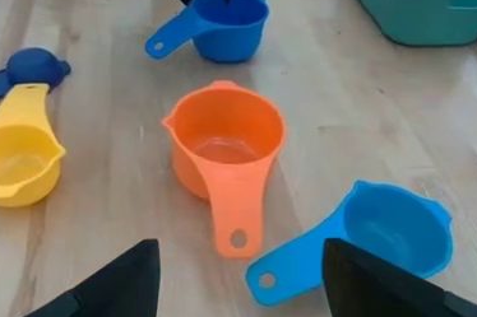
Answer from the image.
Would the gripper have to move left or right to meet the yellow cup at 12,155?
left
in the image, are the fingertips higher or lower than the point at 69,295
higher
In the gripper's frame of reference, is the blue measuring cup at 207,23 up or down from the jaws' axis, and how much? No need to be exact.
up by 6 cm
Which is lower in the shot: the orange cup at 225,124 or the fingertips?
the fingertips
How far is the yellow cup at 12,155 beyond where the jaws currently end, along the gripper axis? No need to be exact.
21 cm
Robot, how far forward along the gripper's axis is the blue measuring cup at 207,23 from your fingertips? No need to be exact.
32 cm
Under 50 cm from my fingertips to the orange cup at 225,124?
yes
